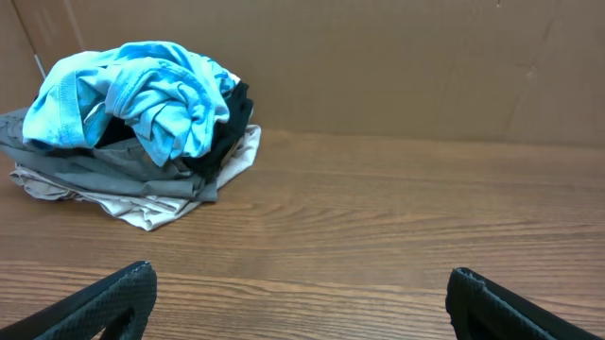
* **gripper line-up move for the cloth located at <146, 83>:** Left: 0.17 m, up: 0.01 m
* **forward reach from fingertips to the cloth located at <146, 83>:** 0.26 m
* **sideways alignment to the black garment located at <230, 130>:** Left: 0.10 m
